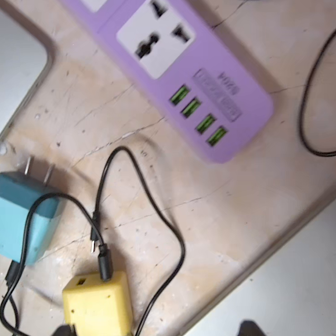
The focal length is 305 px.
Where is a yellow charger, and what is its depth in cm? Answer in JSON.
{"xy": [96, 310], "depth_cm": 19.0}
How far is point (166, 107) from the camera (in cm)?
17.6
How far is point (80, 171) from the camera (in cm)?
21.0
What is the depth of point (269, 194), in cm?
20.9
